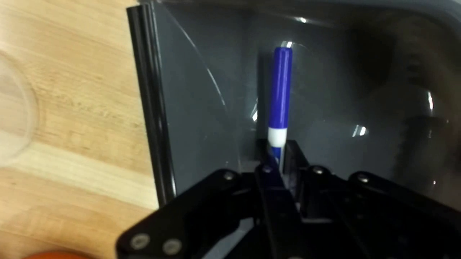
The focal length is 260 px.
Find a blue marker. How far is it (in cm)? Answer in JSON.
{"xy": [283, 52], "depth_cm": 15.4}
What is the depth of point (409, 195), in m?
0.107
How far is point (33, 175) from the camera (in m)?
0.190
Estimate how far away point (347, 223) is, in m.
0.085
